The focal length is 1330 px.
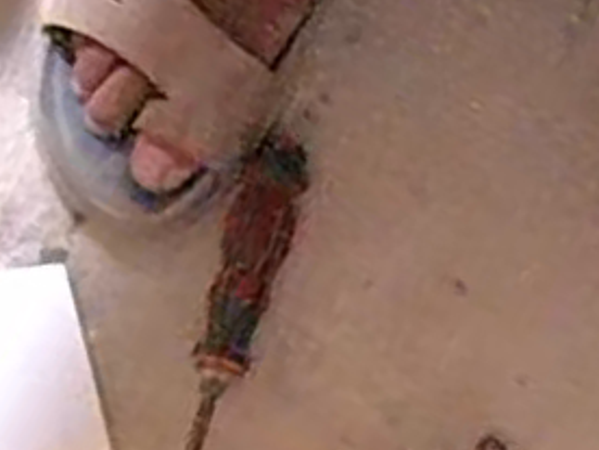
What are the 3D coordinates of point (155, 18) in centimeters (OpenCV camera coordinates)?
(-5.9, -8.4, 55.7)

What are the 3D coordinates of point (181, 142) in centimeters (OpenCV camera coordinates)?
(-4.8, -3.4, 55.4)

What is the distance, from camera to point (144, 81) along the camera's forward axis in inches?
22.06

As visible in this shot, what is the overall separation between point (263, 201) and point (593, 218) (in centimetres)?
14.5

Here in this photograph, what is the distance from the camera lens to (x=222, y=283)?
1.802 feet

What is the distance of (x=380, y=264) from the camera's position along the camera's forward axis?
57.6 cm

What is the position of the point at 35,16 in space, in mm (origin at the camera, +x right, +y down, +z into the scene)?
(-115, -91, 598)

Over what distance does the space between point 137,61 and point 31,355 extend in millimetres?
129

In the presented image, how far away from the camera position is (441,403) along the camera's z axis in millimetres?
552

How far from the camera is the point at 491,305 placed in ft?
1.863

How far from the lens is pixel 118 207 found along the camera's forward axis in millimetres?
564

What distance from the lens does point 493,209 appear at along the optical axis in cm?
58.5

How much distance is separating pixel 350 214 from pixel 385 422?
0.306 feet

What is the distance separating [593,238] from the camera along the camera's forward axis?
0.574 m

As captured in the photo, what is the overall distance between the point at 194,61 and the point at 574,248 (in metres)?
0.180

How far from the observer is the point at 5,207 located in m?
0.578

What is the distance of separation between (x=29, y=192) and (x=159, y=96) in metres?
0.074

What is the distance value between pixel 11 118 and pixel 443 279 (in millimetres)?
200
